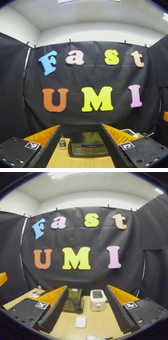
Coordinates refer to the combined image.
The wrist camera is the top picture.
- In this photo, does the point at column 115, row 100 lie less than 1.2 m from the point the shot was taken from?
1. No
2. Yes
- 2
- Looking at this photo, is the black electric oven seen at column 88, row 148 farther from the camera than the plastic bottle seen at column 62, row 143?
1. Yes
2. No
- 2
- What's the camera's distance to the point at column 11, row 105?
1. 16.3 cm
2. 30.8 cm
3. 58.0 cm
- 3
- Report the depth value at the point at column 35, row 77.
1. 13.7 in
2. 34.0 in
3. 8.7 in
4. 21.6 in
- 2
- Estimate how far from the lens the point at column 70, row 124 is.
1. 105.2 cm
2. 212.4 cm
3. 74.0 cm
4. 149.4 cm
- 3
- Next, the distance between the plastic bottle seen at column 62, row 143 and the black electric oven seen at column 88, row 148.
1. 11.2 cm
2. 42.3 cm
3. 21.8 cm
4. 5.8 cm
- 3
